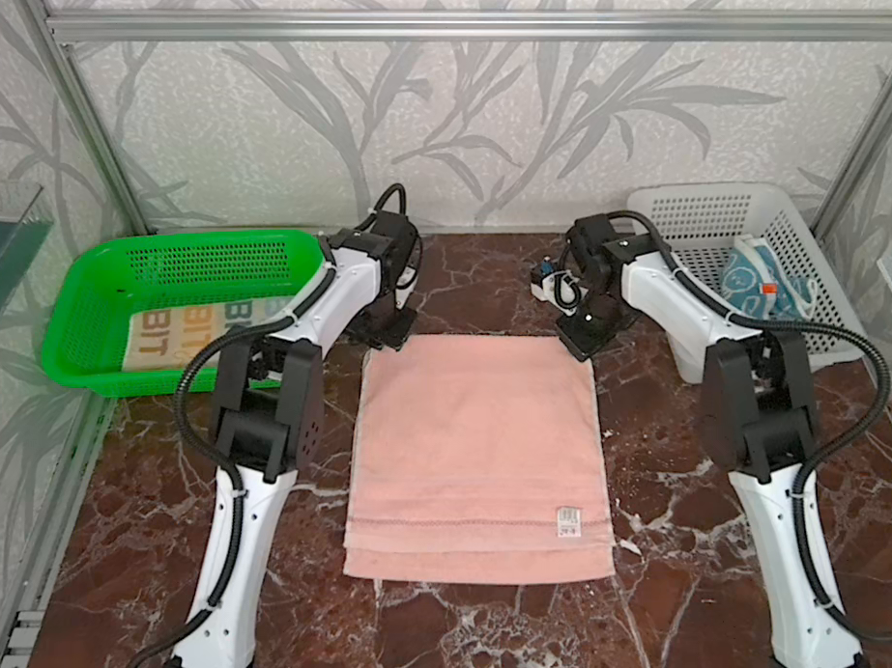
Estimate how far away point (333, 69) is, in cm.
104.2
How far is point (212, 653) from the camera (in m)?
0.66
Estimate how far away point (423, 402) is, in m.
1.02
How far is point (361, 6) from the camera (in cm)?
96.9
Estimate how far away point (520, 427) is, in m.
0.99
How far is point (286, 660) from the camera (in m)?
0.81
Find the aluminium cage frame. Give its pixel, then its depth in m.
(70, 31), 0.955 m
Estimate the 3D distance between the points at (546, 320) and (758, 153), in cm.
45.1
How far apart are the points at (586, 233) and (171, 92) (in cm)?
65.0
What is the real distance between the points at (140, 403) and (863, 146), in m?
1.17
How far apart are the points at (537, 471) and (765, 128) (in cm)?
65.9
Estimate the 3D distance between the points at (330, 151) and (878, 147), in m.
0.86
